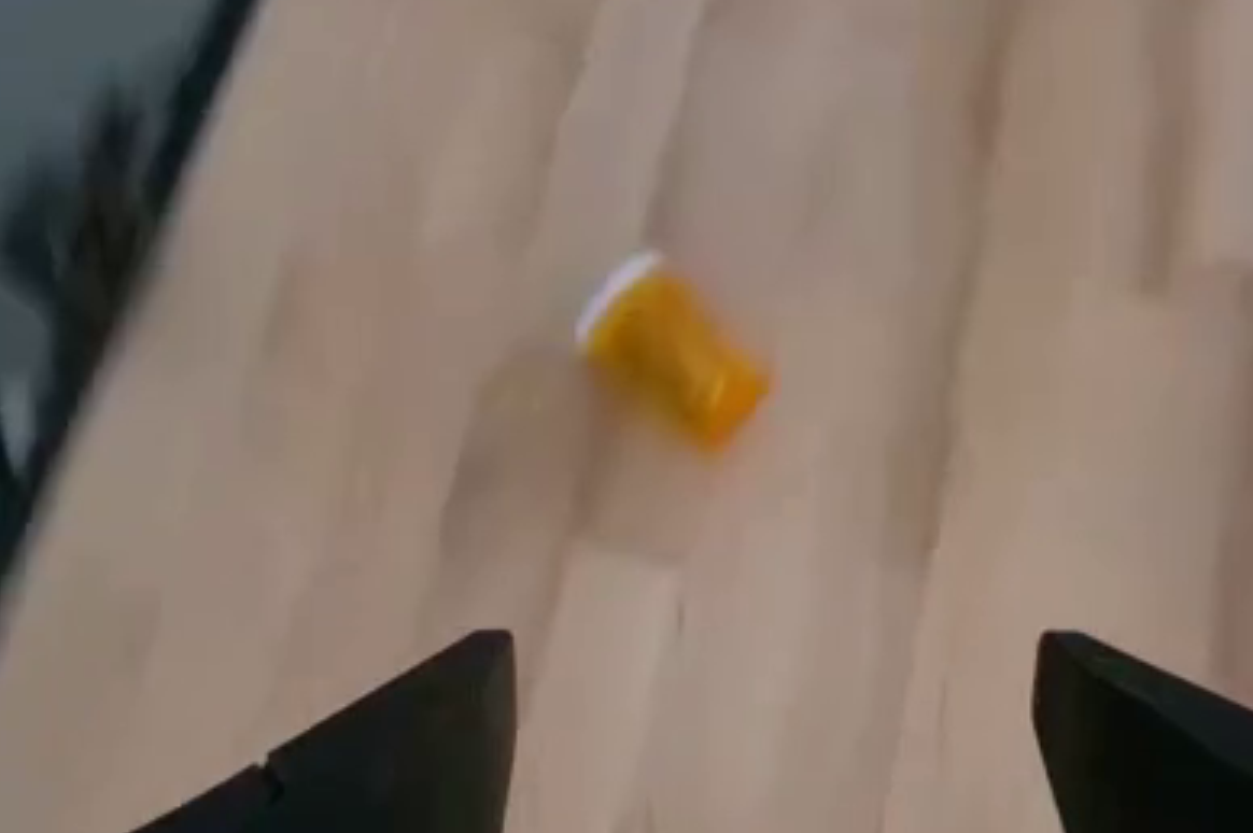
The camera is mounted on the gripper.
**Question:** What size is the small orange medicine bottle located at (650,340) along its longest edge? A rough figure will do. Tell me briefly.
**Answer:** Around 8 cm, longest side.

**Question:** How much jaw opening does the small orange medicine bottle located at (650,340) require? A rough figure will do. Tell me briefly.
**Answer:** Approximately 4 cm.

